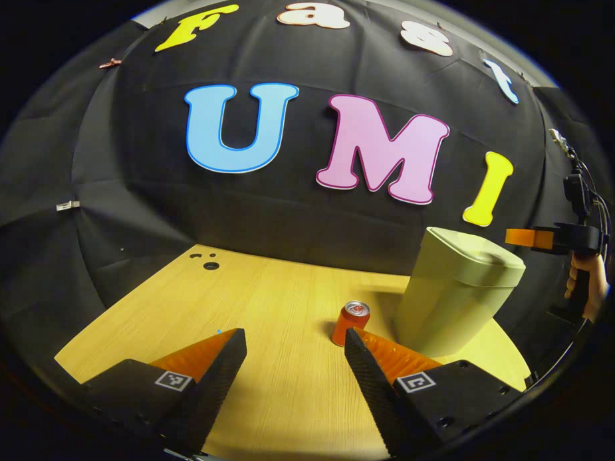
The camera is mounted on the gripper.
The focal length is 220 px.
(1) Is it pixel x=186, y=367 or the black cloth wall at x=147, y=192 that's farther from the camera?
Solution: black cloth wall at x=147, y=192
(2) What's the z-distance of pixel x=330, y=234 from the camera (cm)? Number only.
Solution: 65.4
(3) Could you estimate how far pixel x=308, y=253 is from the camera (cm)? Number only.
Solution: 69.8
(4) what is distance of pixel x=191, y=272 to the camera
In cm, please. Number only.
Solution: 56.6
